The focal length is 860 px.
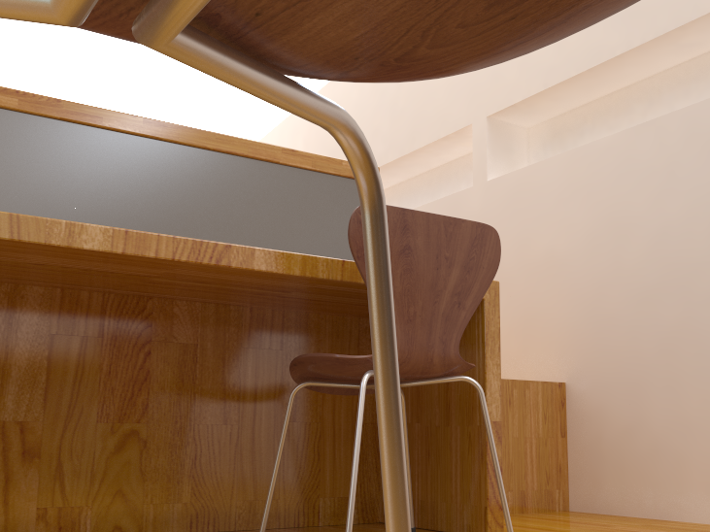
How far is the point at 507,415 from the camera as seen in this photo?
2.68 m

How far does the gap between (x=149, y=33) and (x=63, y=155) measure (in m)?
1.94

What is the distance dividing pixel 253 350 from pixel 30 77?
5845mm

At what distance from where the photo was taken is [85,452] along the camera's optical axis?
195 cm

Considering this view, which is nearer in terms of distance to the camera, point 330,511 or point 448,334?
point 448,334

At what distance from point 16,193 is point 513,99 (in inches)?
74.6

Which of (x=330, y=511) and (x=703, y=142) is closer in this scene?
(x=330, y=511)

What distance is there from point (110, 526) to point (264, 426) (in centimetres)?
44

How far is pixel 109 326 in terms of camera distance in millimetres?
2025

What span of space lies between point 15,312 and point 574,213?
5.91 ft

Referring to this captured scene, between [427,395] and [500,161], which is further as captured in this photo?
[500,161]

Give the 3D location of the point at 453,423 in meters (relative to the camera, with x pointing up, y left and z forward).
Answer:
(-0.39, -0.24, 2.10)

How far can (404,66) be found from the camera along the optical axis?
0.33 m

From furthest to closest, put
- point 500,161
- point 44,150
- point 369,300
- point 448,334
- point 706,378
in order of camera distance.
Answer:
point 500,161 → point 706,378 → point 44,150 → point 448,334 → point 369,300

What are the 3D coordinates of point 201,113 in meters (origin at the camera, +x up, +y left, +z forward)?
(1.12, 1.13, 6.41)

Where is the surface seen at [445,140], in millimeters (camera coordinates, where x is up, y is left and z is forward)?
(527, -380, 3624)

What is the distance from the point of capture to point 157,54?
6.59m

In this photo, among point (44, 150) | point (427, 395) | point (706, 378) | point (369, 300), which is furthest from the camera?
point (706, 378)

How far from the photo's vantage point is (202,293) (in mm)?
2025

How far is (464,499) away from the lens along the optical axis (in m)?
2.03

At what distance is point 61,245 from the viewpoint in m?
1.55

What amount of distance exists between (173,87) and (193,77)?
17.8 inches

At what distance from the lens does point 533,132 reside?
344 cm
